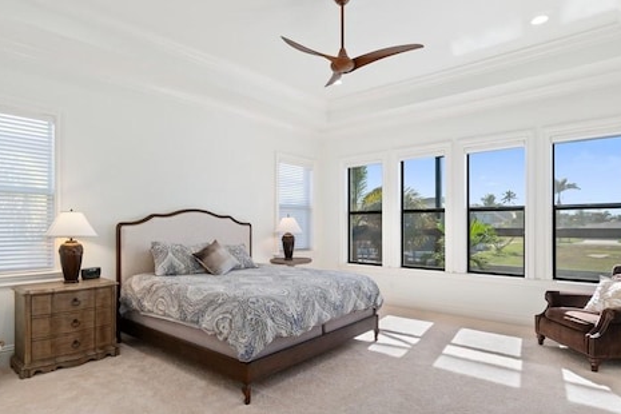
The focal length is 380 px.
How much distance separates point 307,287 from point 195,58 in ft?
9.72

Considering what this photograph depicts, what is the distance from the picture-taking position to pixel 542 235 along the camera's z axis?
4762mm

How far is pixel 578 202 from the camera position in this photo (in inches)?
183

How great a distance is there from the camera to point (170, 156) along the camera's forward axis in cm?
466

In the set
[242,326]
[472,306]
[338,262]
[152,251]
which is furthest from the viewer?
[338,262]

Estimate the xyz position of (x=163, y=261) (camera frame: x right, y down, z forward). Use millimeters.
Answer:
(-1603, 596, 4003)

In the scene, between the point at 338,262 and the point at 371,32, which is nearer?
the point at 371,32

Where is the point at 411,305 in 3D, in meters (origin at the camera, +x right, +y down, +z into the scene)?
(1.53, 1.51, 5.74)

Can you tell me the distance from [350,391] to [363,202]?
13.4ft

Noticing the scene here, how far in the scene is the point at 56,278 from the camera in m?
3.63

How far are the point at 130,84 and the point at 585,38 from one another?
481 cm

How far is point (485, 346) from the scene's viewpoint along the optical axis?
390cm

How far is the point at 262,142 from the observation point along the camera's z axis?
19.2 ft

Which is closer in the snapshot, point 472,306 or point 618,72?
point 618,72

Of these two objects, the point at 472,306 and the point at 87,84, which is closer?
the point at 87,84

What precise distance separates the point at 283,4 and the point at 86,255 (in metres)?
3.15

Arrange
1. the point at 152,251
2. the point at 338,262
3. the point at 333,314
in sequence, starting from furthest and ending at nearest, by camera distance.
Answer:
the point at 338,262 > the point at 152,251 > the point at 333,314

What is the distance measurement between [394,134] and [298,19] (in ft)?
9.39

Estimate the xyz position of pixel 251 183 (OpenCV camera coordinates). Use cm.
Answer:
(-89, -33, 564)

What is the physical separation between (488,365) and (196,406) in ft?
8.34

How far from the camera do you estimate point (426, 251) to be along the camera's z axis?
580 centimetres

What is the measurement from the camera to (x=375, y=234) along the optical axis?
21.0 ft

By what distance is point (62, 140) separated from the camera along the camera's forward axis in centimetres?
371
